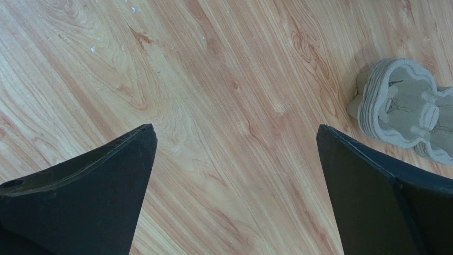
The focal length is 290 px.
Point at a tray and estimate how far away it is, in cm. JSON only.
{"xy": [417, 109], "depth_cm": 37.3}
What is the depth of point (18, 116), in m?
0.246
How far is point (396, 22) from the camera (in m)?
0.416
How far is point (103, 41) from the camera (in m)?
0.265
